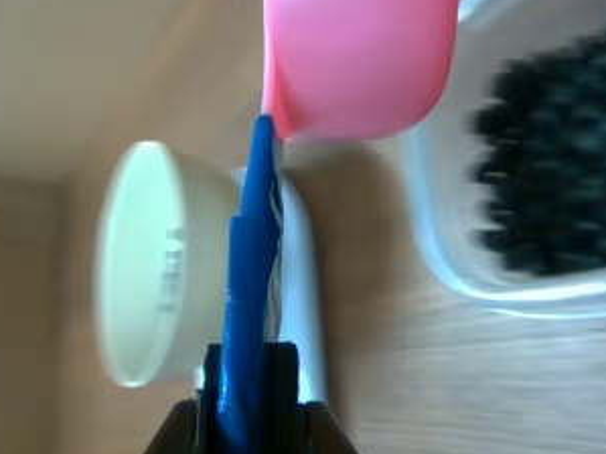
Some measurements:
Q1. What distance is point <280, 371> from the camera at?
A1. About 3.6 inches from the camera.

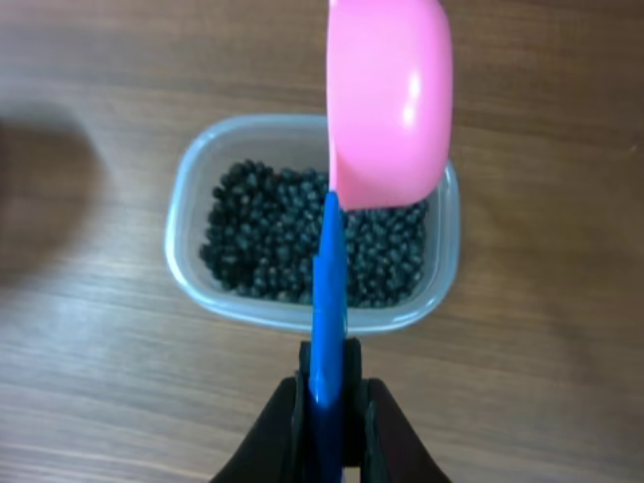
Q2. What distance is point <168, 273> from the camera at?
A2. About 12.4 inches from the camera.

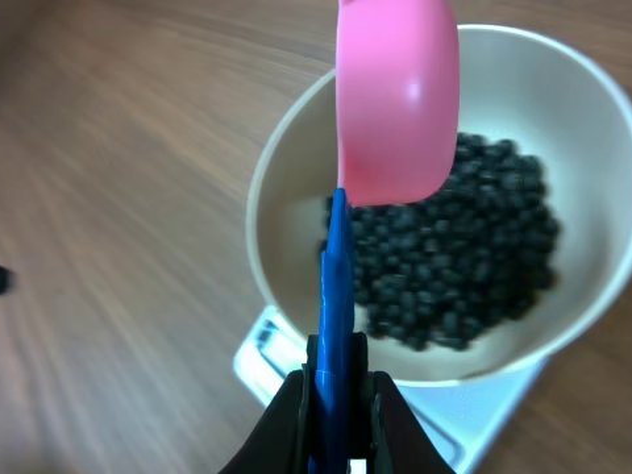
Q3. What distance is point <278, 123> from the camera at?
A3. About 14.7 inches from the camera.

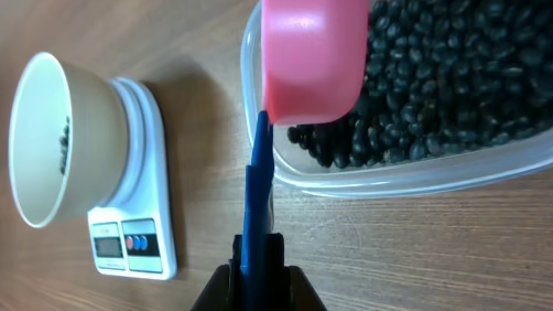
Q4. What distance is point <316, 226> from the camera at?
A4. About 10.1 inches from the camera.

